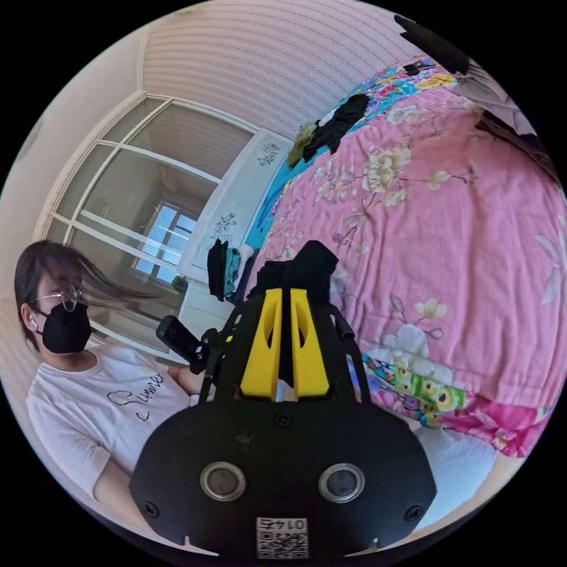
Q: Point 308,310 is how far from the camera? Report lengths in centimetres. Round it. Just the number.
A: 10
Q: Depth reading at point 328,190? Report lengths in centimetres. Round it. Just the number.
A: 53
Q: depth of point 368,190 relative to point 407,262, how much more
Report lengths in centimetres. Round it. Just the number.
A: 13
